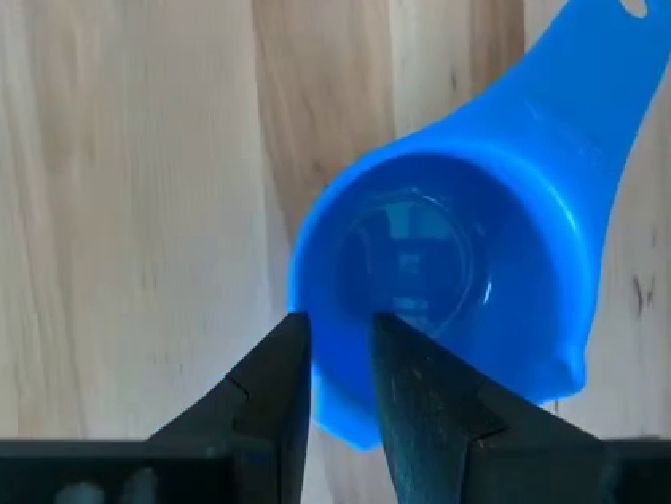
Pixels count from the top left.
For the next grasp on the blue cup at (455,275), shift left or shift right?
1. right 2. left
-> 1
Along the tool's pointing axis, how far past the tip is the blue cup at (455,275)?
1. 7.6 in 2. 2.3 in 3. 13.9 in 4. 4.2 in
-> 2
